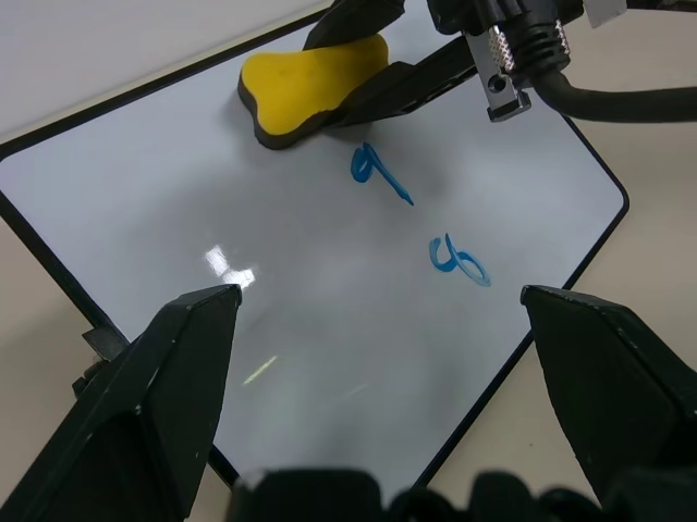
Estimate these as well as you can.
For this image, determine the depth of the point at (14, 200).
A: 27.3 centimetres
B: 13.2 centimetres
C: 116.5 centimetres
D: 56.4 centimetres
B
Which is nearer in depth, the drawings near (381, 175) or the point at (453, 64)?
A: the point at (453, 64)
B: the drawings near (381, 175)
A
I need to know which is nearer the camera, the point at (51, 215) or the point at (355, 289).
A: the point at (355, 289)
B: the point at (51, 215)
B
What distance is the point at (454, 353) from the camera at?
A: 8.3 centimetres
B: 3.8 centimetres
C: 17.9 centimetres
C
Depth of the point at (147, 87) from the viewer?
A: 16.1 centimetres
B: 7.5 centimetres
A
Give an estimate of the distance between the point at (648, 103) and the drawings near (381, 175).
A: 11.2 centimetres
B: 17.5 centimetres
A
